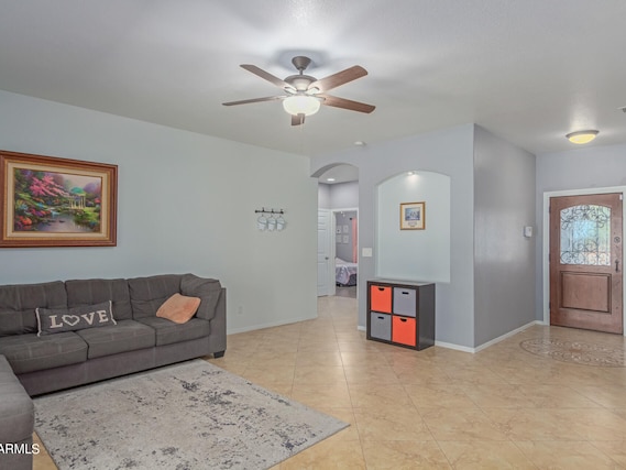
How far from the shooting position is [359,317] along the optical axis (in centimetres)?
584

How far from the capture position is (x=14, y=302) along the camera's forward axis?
3634mm

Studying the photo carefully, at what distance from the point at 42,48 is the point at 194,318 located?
2744 millimetres

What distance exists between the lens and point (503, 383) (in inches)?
147

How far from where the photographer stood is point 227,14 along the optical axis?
2.44 metres

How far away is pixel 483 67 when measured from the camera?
3153mm

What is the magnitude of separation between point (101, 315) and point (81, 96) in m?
2.13

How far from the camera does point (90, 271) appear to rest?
14.3 ft

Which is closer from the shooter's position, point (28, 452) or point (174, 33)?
point (28, 452)

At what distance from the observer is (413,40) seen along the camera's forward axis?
2.71 m

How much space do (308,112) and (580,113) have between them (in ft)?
10.3

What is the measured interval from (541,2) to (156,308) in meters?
4.28

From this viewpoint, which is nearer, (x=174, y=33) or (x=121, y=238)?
(x=174, y=33)

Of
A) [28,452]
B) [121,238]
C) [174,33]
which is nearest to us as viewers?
[28,452]

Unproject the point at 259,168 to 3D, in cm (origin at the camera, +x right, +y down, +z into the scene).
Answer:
(-79, -97, 591)

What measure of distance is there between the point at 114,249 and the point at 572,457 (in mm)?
4495

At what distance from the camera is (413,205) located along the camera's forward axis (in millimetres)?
5366

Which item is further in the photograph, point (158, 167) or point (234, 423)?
point (158, 167)

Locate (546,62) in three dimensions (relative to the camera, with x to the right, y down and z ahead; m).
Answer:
(1.77, -1.31, 3.05)

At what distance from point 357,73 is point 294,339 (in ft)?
12.0

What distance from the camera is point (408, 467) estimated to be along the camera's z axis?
93.3 inches

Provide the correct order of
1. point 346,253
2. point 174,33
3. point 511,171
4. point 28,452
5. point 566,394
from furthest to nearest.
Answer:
point 346,253 → point 511,171 → point 566,394 → point 174,33 → point 28,452

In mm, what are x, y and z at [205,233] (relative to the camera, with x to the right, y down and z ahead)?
(-1413, -14, 5299)
